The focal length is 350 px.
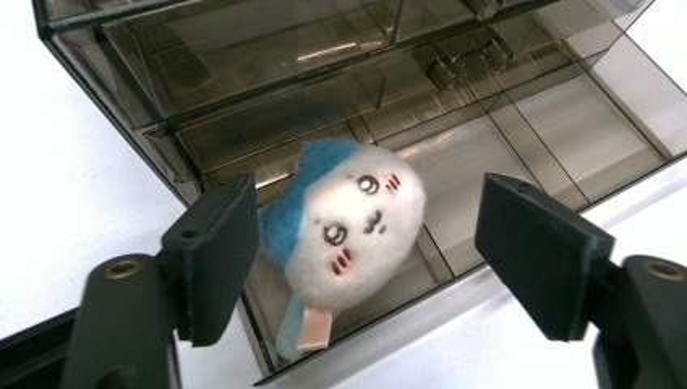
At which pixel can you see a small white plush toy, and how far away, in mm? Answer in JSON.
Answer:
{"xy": [349, 219], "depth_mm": 117}

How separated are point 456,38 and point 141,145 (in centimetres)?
10.5

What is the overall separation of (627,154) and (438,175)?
0.105 metres

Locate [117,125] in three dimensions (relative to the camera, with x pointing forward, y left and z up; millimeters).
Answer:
(86, 56, 17)

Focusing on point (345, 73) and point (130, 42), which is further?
point (345, 73)

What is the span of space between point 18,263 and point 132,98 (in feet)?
0.382

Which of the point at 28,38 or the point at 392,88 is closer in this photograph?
the point at 392,88

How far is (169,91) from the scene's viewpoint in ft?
0.285

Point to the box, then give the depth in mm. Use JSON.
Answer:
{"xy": [517, 122], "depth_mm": 185}

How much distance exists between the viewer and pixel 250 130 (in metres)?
0.114

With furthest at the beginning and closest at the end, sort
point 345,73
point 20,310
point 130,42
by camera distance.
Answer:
point 20,310, point 345,73, point 130,42

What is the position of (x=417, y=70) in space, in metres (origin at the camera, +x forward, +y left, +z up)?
(0.128, -0.027, 0.045)

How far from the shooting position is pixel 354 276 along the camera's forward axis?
117 mm

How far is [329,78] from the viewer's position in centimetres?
10.9

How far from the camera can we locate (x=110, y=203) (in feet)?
0.517

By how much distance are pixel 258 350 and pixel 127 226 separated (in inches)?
3.14

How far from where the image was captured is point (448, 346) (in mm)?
141

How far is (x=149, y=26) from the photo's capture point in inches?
2.81

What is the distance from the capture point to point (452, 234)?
0.525 feet
